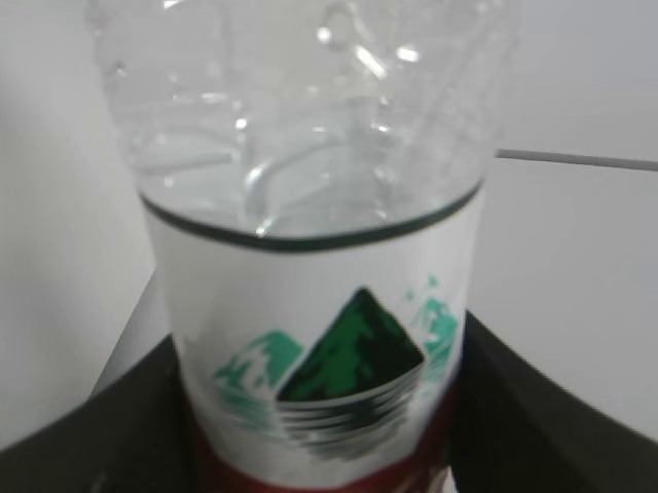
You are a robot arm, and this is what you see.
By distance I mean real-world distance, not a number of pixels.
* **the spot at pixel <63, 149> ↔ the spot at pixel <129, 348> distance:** 13.0 centimetres
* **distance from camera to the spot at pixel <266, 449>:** 7.2 centimetres
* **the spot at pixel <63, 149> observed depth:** 27.8 centimetres
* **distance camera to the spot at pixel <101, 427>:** 7.1 centimetres
